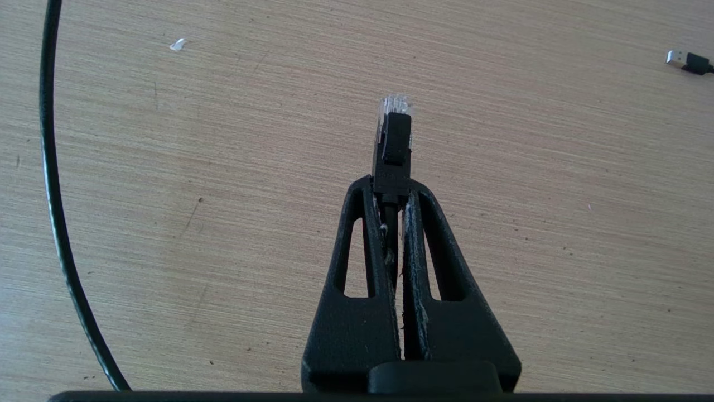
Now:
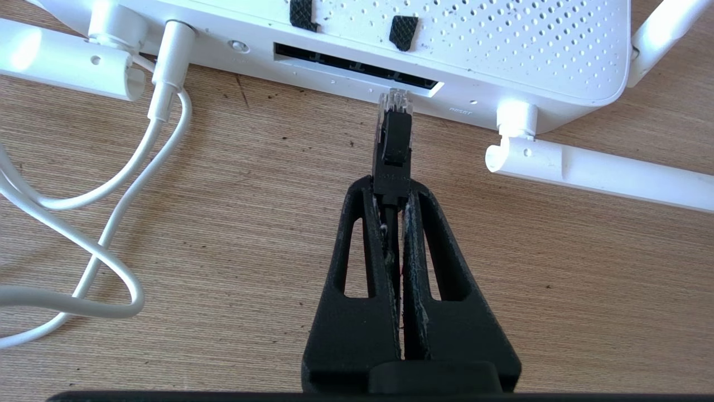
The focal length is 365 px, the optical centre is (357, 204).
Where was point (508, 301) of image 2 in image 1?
[435, 32]
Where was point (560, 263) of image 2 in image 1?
[469, 18]
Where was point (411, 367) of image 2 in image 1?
on the gripper
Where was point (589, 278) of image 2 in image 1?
[488, 27]
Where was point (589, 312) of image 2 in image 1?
[486, 44]
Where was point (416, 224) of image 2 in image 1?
on the gripper
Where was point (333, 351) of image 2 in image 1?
on the gripper
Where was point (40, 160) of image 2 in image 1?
out of view
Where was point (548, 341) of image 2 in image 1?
[458, 54]
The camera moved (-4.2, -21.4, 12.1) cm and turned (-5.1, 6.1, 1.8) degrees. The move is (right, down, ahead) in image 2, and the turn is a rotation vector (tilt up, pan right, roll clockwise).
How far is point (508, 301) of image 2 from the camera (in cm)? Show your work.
Match in image 1: (435, 32)
Lens distortion: small
Corrected for the turn = (435, 32) rotated by (5.1, -6.1, -1.8) degrees = (392, -8)
Shift in y = -8 − 301 = -309 px
Pixels from centre = -8 − 204 = -212 px
Depth = (focal length × move down − pixels from centre × move ahead) ÷ shift = (365 × (-21.4) − (-212) × 12.1) ÷ (-309) = (-7811 − (-2565.2)) ÷ (-309) = -5245.8 ÷ (-309) = 17.0 cm
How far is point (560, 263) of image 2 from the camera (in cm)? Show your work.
Match in image 1: (469, 18)
Lens distortion: small
Corrected for the turn = (469, 18) rotated by (5.1, -6.1, -1.8) degrees = (426, -22)
Shift in y = -22 − 263 = -285 px
Pixels from centre = -22 − 204 = -226 px
Depth = (focal length × move down − pixels from centre × move ahead) ÷ shift = (365 × (-21.4) − (-226) × 12.1) ÷ (-285) = (-7811 − (-2734.6)) ÷ (-285) = -5076.4 ÷ (-285) = 17.8 cm
